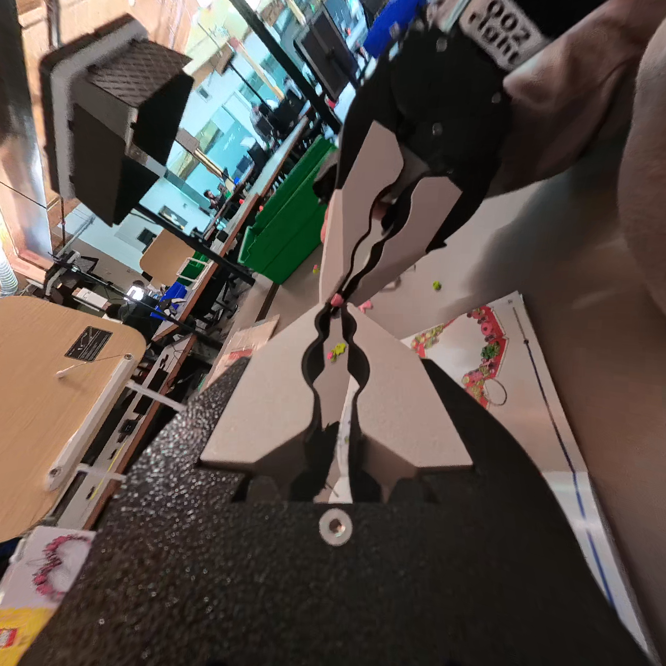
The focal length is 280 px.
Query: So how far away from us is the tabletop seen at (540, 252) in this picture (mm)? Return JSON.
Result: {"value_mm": 221}
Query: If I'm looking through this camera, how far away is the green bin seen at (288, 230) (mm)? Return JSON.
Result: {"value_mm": 545}
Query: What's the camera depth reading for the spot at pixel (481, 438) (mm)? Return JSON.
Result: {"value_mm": 69}
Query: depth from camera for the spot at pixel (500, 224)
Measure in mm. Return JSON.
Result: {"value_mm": 264}
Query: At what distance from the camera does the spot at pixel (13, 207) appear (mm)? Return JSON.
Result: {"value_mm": 3599}
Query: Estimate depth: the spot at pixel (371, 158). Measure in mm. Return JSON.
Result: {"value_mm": 146}
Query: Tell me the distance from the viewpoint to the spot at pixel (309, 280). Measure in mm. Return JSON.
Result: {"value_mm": 526}
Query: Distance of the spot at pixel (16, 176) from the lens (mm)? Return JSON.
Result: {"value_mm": 3124}
